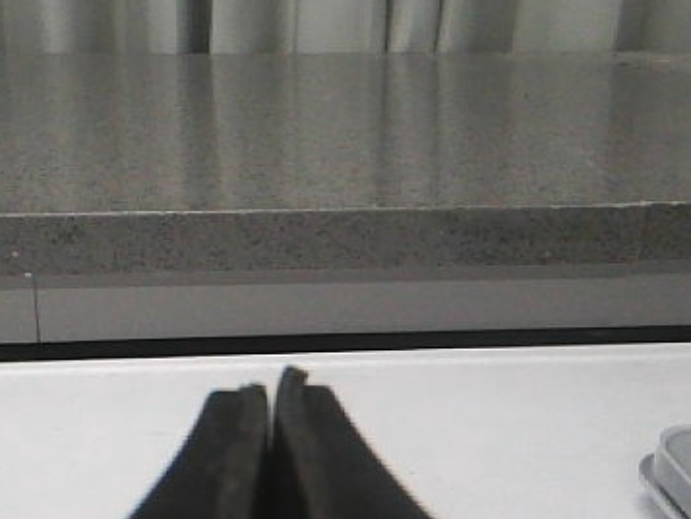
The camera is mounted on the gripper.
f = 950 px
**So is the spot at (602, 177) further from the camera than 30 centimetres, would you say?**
yes

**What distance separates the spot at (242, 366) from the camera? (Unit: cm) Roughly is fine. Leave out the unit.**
57

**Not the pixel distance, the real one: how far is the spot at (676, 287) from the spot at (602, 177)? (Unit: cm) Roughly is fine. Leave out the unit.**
8

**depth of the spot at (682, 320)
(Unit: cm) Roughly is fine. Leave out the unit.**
64

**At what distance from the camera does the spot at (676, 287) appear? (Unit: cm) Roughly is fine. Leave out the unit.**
63

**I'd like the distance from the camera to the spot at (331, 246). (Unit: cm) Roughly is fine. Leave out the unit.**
57

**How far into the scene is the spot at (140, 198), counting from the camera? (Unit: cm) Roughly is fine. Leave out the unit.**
57

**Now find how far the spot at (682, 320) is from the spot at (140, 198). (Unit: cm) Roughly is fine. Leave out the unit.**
36

